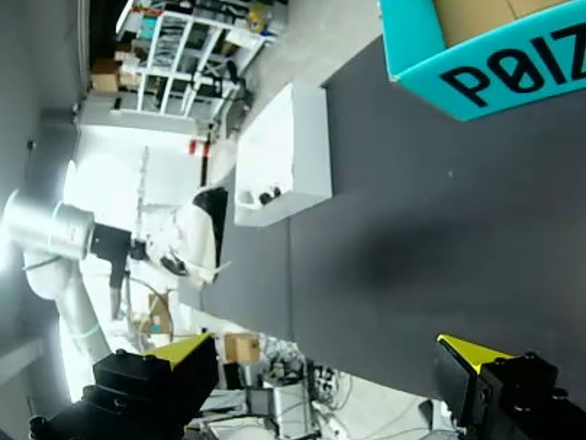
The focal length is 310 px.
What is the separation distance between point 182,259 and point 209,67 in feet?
14.95

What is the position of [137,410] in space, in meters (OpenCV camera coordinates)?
(-0.047, 0.054, 0.068)

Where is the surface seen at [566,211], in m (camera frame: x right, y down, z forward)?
(0.315, -0.014, 0.252)

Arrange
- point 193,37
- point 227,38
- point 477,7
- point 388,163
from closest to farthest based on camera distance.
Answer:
1. point 477,7
2. point 388,163
3. point 227,38
4. point 193,37

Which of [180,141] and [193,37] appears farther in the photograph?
[180,141]

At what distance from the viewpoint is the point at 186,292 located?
238.0cm

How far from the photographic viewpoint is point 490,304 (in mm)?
336

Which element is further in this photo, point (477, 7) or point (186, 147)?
point (186, 147)

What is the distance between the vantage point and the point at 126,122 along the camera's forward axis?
15.228ft

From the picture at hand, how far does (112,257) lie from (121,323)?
1.16 meters

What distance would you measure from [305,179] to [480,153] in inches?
14.53

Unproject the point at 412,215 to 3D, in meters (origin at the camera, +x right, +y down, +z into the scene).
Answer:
(0.194, -0.008, 0.475)

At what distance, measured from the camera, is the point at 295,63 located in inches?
107.03

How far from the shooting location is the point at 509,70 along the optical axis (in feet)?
0.80

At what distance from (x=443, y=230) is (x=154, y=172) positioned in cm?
516.8

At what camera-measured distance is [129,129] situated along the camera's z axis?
463.3 centimetres

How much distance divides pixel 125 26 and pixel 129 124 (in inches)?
68.04

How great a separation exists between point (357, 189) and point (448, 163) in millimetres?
216

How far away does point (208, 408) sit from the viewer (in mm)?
1929

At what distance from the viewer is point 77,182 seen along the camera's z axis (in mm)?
4168

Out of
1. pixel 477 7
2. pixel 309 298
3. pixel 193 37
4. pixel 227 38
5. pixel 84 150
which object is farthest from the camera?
pixel 84 150

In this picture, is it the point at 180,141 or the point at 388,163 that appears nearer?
the point at 388,163

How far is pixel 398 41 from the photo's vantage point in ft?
1.10
